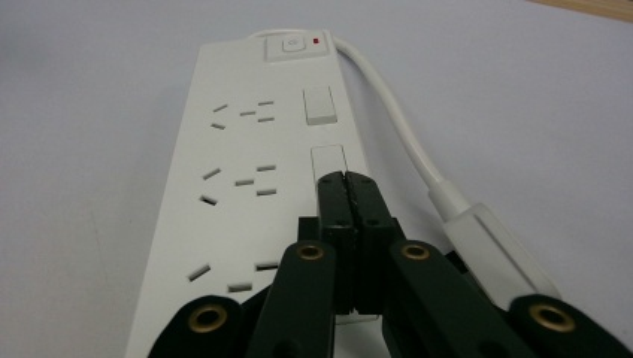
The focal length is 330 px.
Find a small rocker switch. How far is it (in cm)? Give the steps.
Pixel: (326, 158)
Edges: (312, 165), (346, 161)
Apparent size = sqrt((346 - 312)**2 + (165 - 161)**2) = 34 px
Actual size ~ 1.4 cm
Distance from the camera = focal length * actual size / apparent size = 330 * 1.4 / 34 = 13.6 cm
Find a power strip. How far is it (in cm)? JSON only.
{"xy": [239, 185], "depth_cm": 13.1}
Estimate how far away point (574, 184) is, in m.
0.149
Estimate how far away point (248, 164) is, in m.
0.138
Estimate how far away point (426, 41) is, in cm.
23.6
